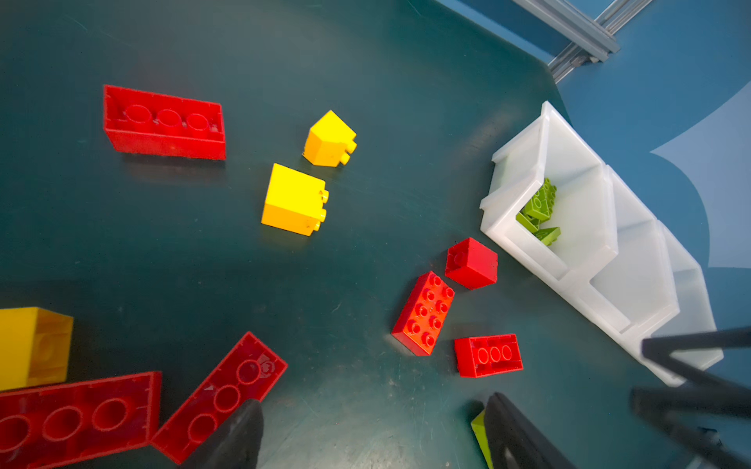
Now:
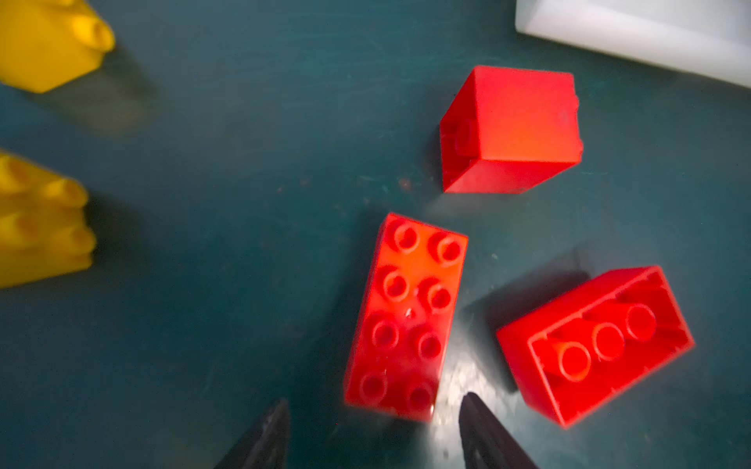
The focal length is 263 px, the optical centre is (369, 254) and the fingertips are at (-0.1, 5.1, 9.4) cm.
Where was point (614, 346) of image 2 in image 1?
[497, 356]
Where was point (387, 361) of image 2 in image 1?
[421, 322]
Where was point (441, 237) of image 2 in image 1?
[447, 287]
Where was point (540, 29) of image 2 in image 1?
[489, 235]
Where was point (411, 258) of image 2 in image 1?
[437, 289]
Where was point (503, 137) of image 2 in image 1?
[474, 262]
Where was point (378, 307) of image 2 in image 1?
[422, 301]
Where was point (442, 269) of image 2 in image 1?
[446, 298]
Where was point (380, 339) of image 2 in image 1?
[421, 312]
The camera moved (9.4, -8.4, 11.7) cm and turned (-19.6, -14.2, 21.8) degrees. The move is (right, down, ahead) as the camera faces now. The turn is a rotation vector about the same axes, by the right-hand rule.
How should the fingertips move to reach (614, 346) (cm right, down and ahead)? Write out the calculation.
Same point in image 1: (497, 356)
Lens distortion: small
Corrected for the turn = (497, 356) rotated by (19.6, 14.2, -21.8) degrees = (599, 198)
Shift in y = 198 - 346 = -148 px
Pixels from centre = 198 - 254 = -56 px
Depth = (focal length · move down - pixels from centre · move ahead) / shift = (263 · (-8.4) - (-56) · 11.7) / (-148) = (-2209.2 - (-655.2)) / (-148) = -1554 / (-148) = 10.5 cm
Right of the camera ≈ 9.8 cm
Down from the camera ≈ 3.4 cm
Offset = (right, down, depth) - fingertips = (9.8, 3.4, 10.5) - (-0.1, 5.1, 9.4) = (9.9, -1.7, 1.1) cm
Between the fingers? no
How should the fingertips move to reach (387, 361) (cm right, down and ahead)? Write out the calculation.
Same point in image 1: (421, 322)
Lens distortion: small
Corrected for the turn = (421, 322) rotated by (19.6, 14.2, -21.8) degrees = (498, 195)
Shift in y = 195 - 361 = -166 px
Pixels from centre = 195 - 254 = -59 px
Depth = (focal length · move down - pixels from centre · move ahead) / shift = (263 · (-8.4) - (-59) · 11.7) / (-166) = (-2209.2 - (-690.3)) / (-166) = -1518.9 / (-166) = 9.2 cm
Right of the camera ≈ 0.6 cm
Down from the camera ≈ 3.5 cm
Offset = (right, down, depth) - fingertips = (0.6, 3.5, 9.2) - (-0.1, 5.1, 9.4) = (0.7, -1.6, -0.2) cm
Between the fingers? maybe
